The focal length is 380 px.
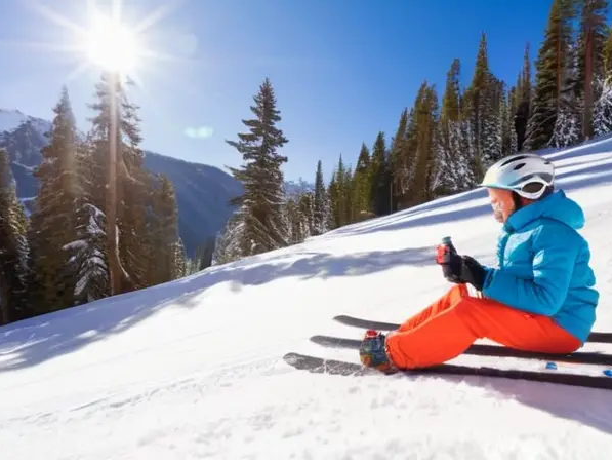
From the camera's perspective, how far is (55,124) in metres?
23.1

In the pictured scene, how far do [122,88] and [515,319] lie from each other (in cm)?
2102

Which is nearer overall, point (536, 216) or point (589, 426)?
point (589, 426)

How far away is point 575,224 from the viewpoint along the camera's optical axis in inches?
97.2

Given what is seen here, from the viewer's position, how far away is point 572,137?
2835cm

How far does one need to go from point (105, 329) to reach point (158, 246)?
27064mm

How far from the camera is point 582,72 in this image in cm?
2741

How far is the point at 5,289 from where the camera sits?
24678 mm

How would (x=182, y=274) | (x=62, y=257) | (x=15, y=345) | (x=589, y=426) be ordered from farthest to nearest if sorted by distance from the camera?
(x=182, y=274) → (x=62, y=257) → (x=15, y=345) → (x=589, y=426)

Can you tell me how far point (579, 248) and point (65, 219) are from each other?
2557 cm

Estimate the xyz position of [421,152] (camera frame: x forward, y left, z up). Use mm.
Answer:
(45501, -14291, 9462)

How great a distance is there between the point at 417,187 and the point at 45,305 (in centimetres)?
3787

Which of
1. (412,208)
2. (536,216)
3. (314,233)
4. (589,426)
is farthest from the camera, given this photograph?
(314,233)

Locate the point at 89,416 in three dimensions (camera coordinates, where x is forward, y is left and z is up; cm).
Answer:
(344, 181, -158)

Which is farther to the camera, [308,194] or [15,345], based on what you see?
[308,194]

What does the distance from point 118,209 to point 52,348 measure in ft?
54.8

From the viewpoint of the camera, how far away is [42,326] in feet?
32.0

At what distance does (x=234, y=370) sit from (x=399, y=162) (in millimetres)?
54384

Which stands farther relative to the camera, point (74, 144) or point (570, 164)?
point (74, 144)

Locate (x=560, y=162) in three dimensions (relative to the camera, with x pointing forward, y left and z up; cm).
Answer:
(1660, -1180, 311)

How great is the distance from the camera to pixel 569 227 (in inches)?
96.4

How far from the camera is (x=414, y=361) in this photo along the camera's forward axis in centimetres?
295

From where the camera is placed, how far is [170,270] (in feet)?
117
